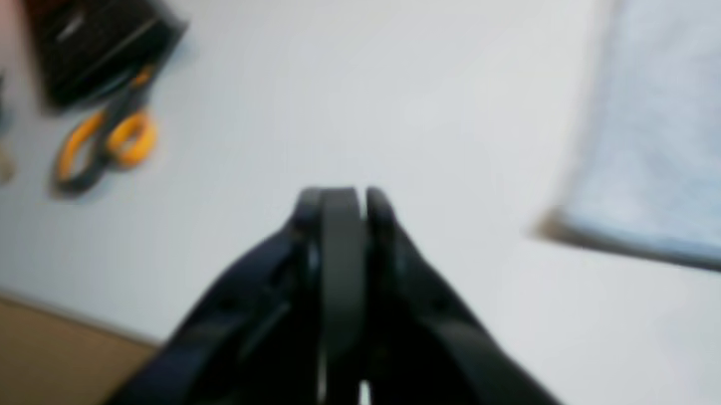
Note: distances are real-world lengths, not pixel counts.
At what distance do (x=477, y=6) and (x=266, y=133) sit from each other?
0.587ft

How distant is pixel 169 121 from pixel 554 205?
285mm

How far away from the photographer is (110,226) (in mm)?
354

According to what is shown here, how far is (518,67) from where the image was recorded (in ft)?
1.159

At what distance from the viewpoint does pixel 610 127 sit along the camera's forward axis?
29.9cm

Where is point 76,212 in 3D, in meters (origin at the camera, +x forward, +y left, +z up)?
(0.371, 0.199, -0.007)

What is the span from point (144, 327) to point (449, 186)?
0.612 feet

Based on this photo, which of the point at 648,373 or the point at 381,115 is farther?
the point at 381,115

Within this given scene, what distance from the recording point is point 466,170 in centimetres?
30.9

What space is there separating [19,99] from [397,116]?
375 millimetres

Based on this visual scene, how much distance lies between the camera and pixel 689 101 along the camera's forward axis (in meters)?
0.294

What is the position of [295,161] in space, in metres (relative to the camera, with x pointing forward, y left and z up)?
(0.354, 0.043, 0.026)

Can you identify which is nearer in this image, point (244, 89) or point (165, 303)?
point (165, 303)

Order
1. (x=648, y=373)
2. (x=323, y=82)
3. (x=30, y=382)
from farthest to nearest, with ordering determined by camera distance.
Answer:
1. (x=323, y=82)
2. (x=30, y=382)
3. (x=648, y=373)

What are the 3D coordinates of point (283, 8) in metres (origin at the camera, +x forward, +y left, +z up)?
(0.481, 0.068, 0.166)

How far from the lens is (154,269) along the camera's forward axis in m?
0.319

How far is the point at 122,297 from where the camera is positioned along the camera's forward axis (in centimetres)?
31.0

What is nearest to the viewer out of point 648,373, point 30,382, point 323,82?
point 648,373

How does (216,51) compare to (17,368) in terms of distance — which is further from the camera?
(216,51)

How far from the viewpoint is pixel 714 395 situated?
0.198 metres

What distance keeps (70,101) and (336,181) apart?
269mm

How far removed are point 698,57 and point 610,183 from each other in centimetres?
9.4

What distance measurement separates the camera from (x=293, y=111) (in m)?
0.389
